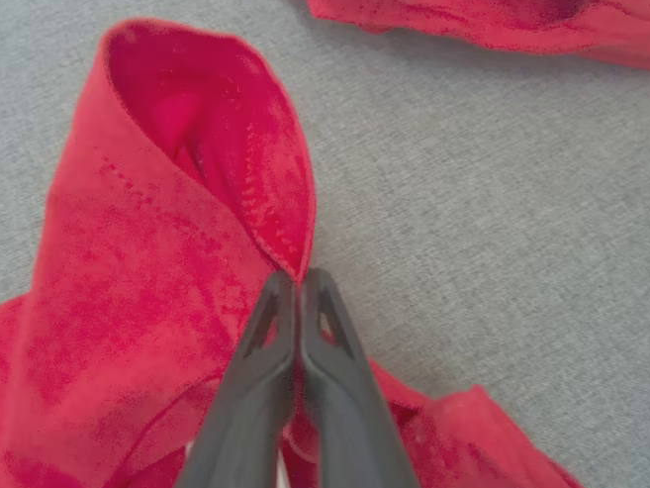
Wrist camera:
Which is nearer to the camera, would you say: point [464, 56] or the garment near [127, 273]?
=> The garment near [127, 273].
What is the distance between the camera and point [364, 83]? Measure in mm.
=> 190 mm.
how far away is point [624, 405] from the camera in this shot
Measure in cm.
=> 14 cm.
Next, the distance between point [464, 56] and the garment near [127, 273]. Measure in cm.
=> 15 cm.
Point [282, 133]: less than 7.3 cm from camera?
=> No.
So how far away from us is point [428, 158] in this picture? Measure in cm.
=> 18 cm.
